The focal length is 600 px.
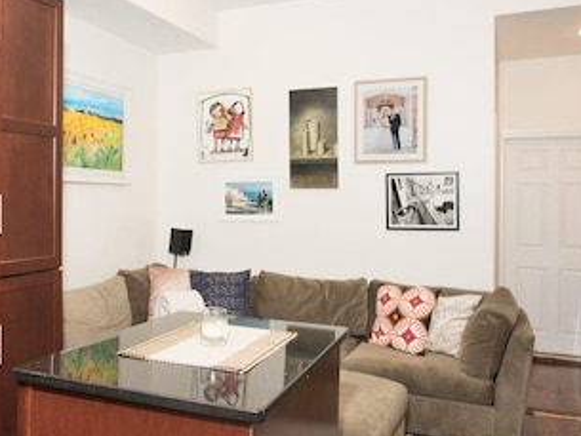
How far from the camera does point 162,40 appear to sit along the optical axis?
4434 mm

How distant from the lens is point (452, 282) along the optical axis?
4.34 m

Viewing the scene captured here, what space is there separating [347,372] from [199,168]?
2.17 meters

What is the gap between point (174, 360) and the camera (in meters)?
1.66

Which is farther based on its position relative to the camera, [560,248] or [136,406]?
[560,248]

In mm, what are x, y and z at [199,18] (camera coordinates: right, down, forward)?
(-692, -1488, 4403)

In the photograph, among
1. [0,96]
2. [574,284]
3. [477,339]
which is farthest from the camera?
[574,284]

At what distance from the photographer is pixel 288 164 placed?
4.67 metres

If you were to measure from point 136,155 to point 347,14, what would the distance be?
74.9 inches

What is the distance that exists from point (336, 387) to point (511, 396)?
5.89 ft

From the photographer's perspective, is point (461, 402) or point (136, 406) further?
point (461, 402)

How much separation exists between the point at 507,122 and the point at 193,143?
116 inches

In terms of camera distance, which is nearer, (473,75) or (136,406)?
(136,406)

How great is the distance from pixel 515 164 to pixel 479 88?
1.82m

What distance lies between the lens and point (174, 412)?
54.0 inches

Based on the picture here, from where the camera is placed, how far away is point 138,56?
15.1 ft

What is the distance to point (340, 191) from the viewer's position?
15.0 ft

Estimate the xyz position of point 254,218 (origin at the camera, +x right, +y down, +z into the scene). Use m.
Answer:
(-0.30, 0.00, 4.75)

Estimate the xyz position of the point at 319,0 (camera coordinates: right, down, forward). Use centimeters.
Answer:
(19, -162, 455)

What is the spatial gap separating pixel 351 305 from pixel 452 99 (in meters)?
1.58

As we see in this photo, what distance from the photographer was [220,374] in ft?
5.12

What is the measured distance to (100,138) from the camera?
4.08m

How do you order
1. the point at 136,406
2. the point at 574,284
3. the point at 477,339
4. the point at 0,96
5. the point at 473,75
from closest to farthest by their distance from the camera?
the point at 136,406 < the point at 0,96 < the point at 477,339 < the point at 473,75 < the point at 574,284
